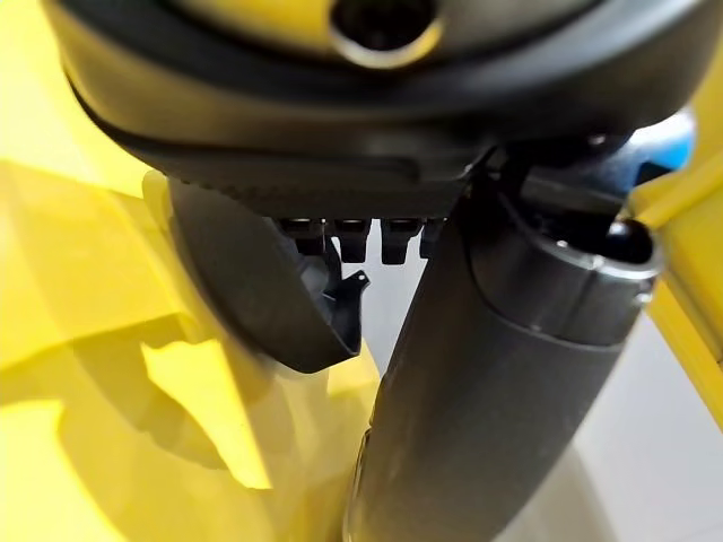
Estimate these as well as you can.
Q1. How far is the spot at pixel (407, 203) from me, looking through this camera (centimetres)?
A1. 7.0cm.

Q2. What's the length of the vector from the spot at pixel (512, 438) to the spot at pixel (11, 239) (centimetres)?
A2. 13.7cm.

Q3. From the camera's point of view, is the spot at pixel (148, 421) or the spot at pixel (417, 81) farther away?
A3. The spot at pixel (148, 421).

